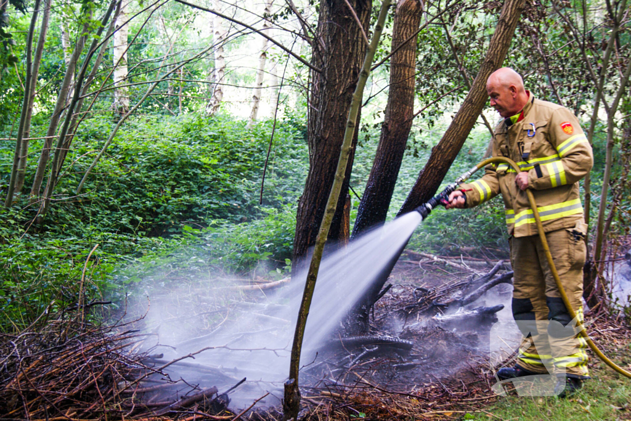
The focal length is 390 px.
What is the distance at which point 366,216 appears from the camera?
360 cm

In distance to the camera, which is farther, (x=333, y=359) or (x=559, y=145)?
(x=333, y=359)

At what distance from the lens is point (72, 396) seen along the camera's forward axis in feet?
6.81

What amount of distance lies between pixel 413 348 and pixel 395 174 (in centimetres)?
156

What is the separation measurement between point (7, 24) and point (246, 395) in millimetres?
3096

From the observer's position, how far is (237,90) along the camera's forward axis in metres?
18.9

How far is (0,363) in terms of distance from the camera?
202cm

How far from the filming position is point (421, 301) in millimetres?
4125

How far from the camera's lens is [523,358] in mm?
2816

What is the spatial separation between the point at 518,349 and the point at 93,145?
7.56 metres

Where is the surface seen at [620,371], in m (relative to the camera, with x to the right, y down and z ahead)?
(2.03, 1.07, 2.59)

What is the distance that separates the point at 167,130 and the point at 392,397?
26.6ft

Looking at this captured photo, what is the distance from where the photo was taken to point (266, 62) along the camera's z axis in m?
17.0

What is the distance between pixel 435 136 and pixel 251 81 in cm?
1210

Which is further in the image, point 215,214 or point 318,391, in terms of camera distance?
point 215,214

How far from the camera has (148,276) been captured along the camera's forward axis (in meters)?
4.15

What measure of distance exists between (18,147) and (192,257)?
2440mm

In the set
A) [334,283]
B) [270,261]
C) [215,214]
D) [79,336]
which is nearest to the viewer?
[79,336]

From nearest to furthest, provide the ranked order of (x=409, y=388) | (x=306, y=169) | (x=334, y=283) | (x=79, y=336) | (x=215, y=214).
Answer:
(x=79, y=336) → (x=409, y=388) → (x=334, y=283) → (x=215, y=214) → (x=306, y=169)

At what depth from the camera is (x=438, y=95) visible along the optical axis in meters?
4.85

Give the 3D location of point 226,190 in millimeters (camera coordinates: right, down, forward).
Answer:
(-1664, -380, 7254)

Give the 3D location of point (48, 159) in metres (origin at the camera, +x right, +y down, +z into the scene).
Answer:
(-3.54, -0.67, 5.15)

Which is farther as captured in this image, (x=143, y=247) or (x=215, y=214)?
(x=215, y=214)
